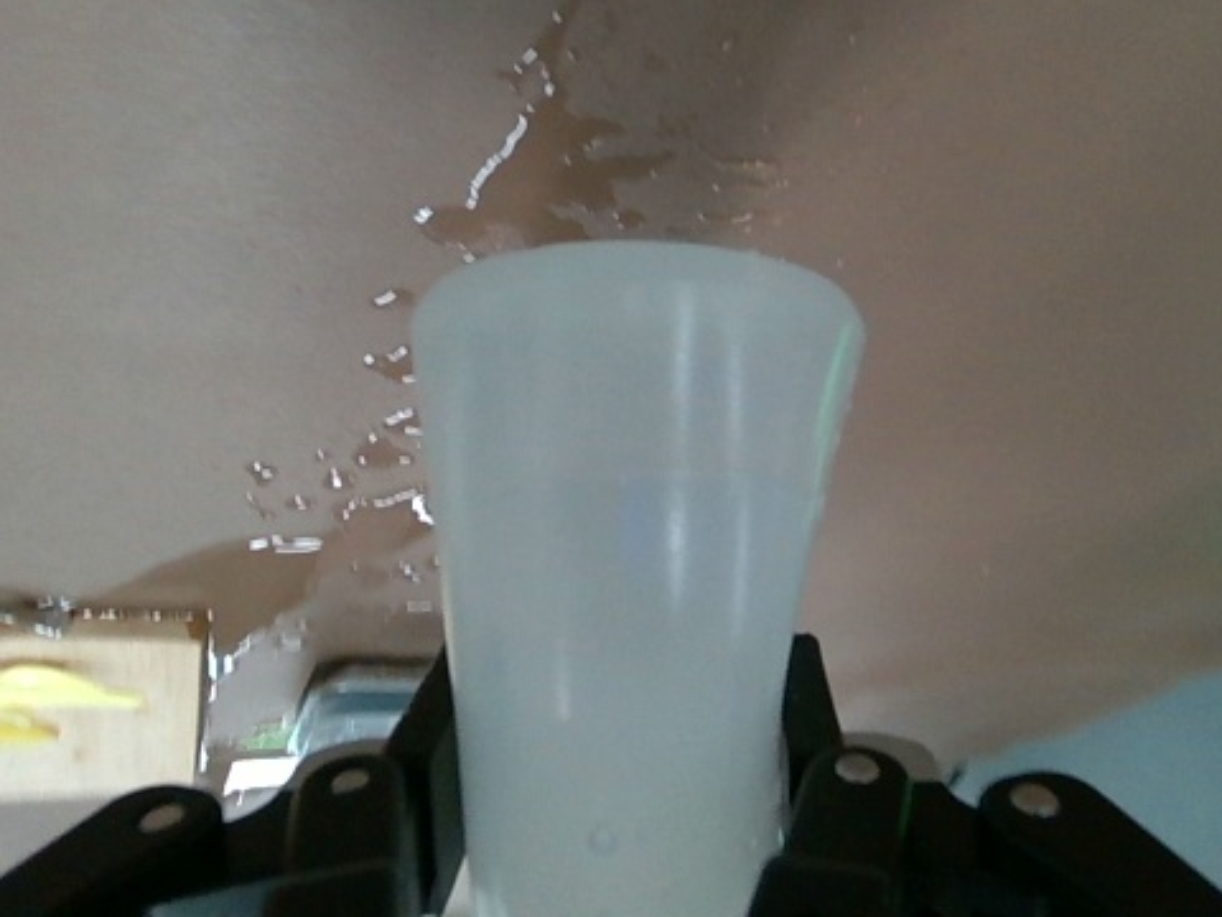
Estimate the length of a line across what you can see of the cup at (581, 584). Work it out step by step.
True size ≈ 4.9 cm
Edges: (444, 584), (803, 584)
Size in the image = 803 − 444 = 359 px
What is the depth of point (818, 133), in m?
0.29
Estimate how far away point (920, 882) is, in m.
0.10
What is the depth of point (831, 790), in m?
0.11
